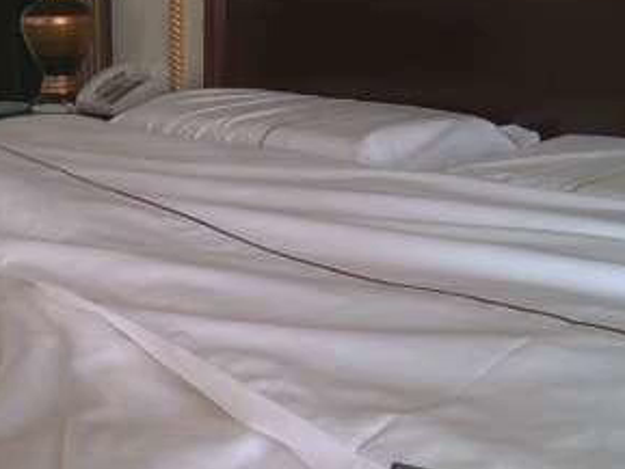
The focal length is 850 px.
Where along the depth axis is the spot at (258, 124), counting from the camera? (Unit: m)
approximately 1.48 m

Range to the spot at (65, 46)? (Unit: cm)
approximately 228 cm

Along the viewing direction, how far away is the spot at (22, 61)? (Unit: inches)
approximately 131 in

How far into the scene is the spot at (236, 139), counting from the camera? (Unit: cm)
approximately 147 cm

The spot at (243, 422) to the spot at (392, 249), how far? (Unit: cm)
approximately 22 cm

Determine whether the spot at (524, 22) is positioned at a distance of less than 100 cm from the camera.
nope

